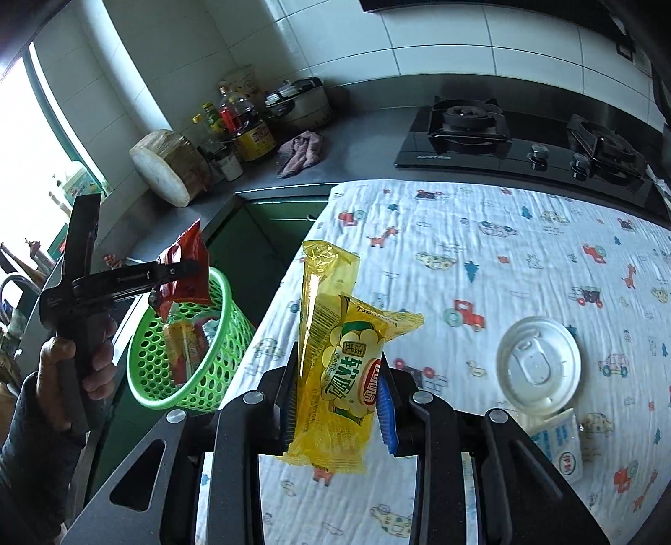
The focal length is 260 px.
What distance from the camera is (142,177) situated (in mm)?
743

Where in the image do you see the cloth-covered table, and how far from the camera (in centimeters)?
[503, 252], 26.9 centimeters

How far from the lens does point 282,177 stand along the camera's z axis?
61.1 centimetres

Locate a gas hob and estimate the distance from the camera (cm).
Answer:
(516, 134), 44.4 cm

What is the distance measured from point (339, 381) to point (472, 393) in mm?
170

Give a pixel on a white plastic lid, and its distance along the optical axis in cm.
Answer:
(539,367), 18.0 cm

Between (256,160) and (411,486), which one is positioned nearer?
(411,486)

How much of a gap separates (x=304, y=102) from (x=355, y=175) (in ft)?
1.372

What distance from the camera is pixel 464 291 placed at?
260 millimetres

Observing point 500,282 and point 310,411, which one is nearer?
point 310,411

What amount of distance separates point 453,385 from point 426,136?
56.6 cm

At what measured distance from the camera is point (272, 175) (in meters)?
0.644

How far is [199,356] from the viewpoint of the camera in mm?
442

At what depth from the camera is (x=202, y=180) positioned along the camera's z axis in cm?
63.6

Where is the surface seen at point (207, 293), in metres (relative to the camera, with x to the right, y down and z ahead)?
(-0.138, 0.009, 0.256)

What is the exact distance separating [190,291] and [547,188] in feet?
1.846

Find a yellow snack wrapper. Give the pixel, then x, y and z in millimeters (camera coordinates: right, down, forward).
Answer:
(340, 369), at (2, 33, 97)

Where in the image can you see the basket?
(185, 377)

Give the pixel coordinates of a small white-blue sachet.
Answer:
(558, 445)

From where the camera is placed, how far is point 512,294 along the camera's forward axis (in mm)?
236

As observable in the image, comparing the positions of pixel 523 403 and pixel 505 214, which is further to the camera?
pixel 505 214

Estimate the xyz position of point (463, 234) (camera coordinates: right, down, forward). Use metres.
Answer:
(0.169, -0.067, 0.307)

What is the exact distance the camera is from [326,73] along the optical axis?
0.714 metres
